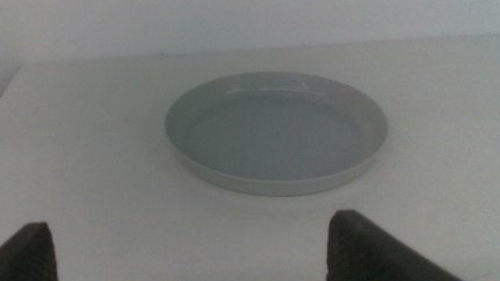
Operator: How much more forward travel do the fingers need to be level with the grey-blue bowl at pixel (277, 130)?
Robot: 32.5 cm
Operator: With respect to the gripper, is the grey-blue bowl located on the left or on the right?
Robot: right
